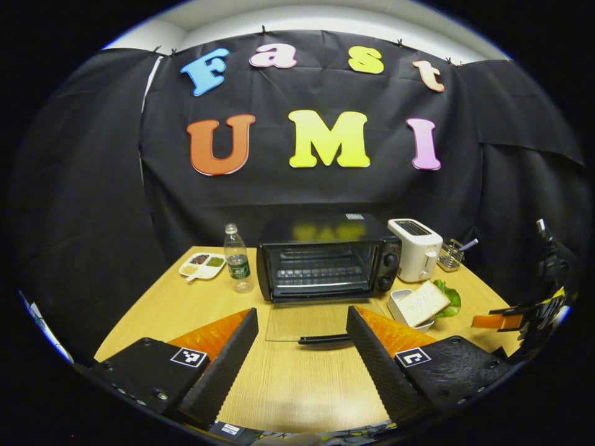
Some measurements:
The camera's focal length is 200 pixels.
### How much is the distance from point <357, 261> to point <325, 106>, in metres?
0.72 metres

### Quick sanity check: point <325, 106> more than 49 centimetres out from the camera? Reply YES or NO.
YES

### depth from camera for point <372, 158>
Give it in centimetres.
77 centimetres

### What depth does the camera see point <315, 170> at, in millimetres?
782 millimetres

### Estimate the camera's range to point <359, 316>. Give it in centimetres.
12 centimetres

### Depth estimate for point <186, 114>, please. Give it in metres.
0.66 metres

